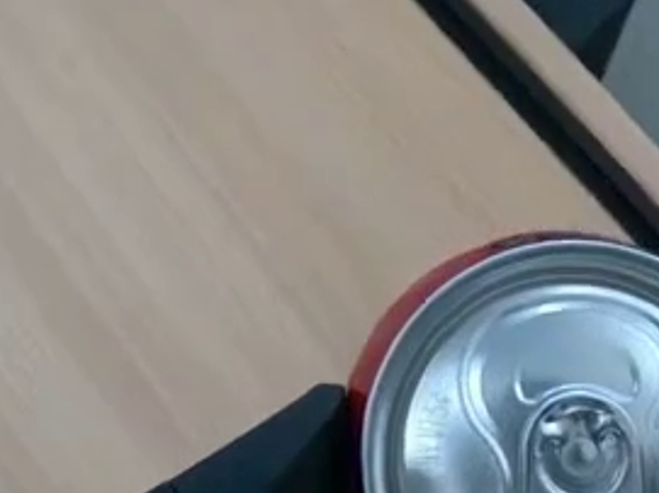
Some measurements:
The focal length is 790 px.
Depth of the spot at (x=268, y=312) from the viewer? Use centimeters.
Maybe 23.5 centimeters.

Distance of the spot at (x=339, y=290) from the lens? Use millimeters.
Somewhere near 233 millimeters.

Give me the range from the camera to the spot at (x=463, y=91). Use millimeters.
Roughly 240 millimeters from the viewpoint.

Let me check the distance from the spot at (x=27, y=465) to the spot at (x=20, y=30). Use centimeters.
About 13.0 centimeters, straight-line.

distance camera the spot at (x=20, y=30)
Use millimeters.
Estimated at 267 millimeters.

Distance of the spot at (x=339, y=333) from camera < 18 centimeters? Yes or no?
no

